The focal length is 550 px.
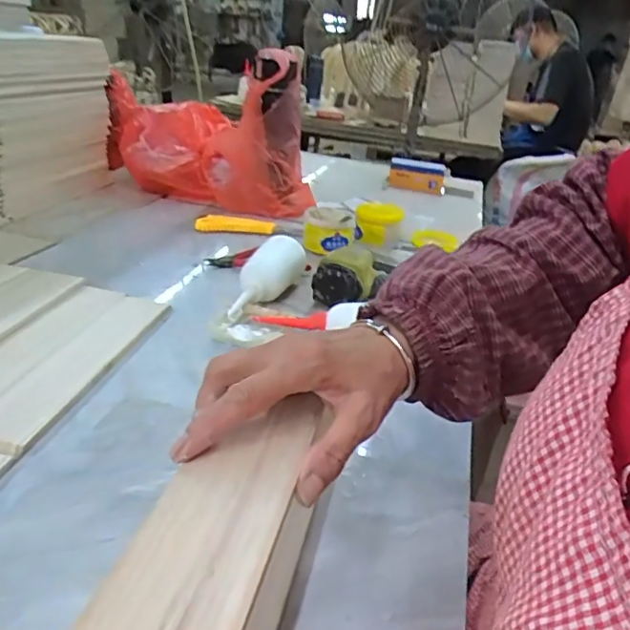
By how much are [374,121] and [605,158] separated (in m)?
1.927

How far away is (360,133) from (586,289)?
196.6cm

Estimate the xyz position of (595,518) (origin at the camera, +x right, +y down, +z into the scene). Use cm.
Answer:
(8.1, 5.9, 16.0)

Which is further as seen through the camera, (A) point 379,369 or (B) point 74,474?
(B) point 74,474

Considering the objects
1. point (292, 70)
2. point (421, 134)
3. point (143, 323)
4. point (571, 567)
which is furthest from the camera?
point (421, 134)

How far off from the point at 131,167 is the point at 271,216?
284mm

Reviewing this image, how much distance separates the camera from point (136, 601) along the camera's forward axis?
0.208 m

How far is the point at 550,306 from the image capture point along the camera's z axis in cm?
35.6

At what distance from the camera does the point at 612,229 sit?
1.129ft

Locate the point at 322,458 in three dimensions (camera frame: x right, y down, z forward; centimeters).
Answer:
(0.4, 7.3, 28.3)

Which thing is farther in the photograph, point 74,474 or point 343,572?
point 74,474

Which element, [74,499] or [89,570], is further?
[74,499]

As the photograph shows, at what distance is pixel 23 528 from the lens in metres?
0.356

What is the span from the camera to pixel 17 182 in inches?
33.89

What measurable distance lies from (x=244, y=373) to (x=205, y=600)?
0.126 m

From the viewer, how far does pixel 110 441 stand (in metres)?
0.439

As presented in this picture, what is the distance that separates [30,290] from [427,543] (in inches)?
20.03

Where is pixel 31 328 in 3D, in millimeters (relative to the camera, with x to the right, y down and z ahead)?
(-291, 14, 568)

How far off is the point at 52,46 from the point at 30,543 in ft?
2.536

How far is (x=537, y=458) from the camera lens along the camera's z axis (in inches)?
8.17

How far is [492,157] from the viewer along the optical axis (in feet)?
7.212

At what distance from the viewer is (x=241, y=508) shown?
0.830 feet

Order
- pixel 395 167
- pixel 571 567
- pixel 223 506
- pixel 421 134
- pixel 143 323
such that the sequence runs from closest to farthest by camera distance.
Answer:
1. pixel 571 567
2. pixel 223 506
3. pixel 143 323
4. pixel 395 167
5. pixel 421 134
